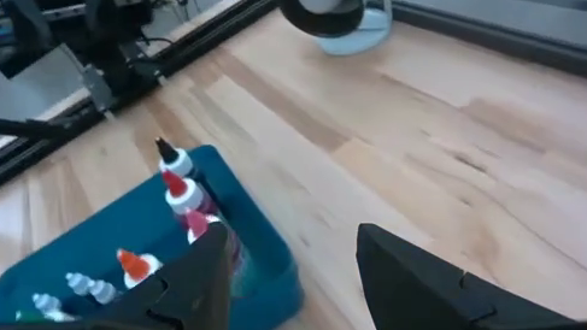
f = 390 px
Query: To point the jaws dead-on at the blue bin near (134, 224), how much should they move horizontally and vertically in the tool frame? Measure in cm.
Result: The sideways and vertical offset from the gripper's axis to the blue bin near (134, 224) is 14 centimeters to the left and 14 centimeters down.
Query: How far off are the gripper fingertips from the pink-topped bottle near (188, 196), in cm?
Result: Something like 21 centimeters.
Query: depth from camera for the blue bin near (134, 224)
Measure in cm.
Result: Maybe 41 centimeters.
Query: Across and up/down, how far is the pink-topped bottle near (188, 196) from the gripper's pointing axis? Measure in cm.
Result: The gripper should go 7 centimeters to the left and 7 centimeters down.
